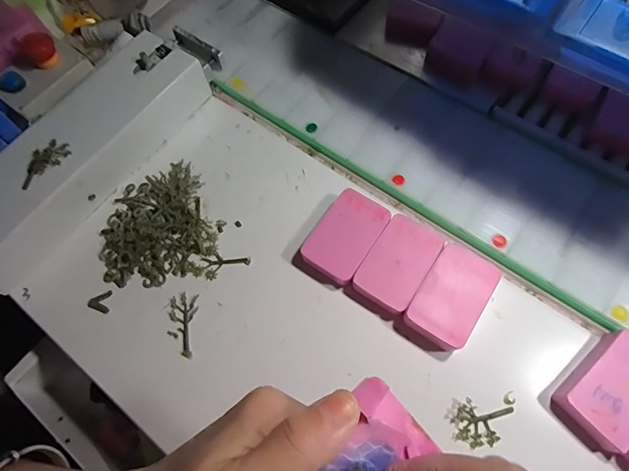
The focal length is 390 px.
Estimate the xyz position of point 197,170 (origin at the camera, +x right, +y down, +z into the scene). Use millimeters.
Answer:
(-107, -60, 358)

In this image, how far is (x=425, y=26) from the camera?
0.402 meters

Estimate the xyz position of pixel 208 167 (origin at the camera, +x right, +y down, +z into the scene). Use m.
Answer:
(-0.098, -0.063, 0.361)

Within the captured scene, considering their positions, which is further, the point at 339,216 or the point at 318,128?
the point at 318,128

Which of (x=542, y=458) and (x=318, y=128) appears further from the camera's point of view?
(x=318, y=128)

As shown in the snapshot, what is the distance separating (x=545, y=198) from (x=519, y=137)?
2.63 inches

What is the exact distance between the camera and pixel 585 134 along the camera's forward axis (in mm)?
357

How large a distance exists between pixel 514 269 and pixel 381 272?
0.355ft

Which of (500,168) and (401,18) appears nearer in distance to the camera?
(500,168)

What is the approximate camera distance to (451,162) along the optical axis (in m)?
0.340

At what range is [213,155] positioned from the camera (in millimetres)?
364

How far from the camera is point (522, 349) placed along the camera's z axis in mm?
289

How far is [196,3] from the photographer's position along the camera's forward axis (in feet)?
1.471

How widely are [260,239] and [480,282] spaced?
17.7cm

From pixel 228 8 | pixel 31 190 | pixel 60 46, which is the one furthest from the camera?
pixel 228 8

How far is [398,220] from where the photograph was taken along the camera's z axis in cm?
31.4

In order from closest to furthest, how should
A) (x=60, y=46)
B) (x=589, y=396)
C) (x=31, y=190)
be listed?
(x=589, y=396), (x=31, y=190), (x=60, y=46)

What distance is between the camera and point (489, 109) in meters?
0.372

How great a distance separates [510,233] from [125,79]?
0.356 meters

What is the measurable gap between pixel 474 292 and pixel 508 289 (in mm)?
43

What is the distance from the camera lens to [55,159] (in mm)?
316

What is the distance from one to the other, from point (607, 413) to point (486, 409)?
7.3cm

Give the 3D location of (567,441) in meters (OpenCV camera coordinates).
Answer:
(0.172, 0.140, 0.264)
